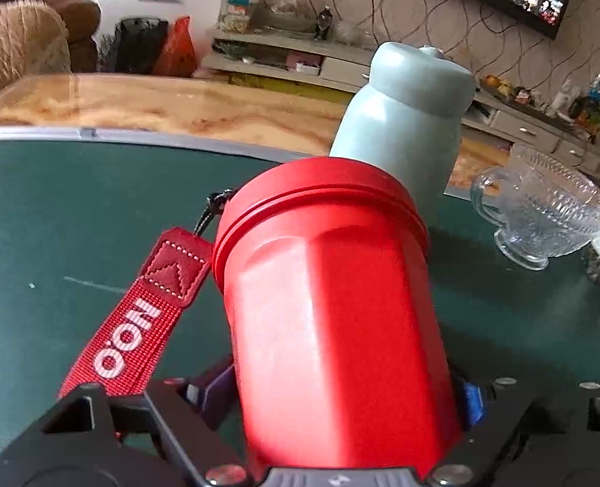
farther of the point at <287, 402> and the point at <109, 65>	the point at <109, 65>
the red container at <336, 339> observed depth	4.0 in
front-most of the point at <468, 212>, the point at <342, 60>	the point at <468, 212>
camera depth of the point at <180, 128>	13.9 in
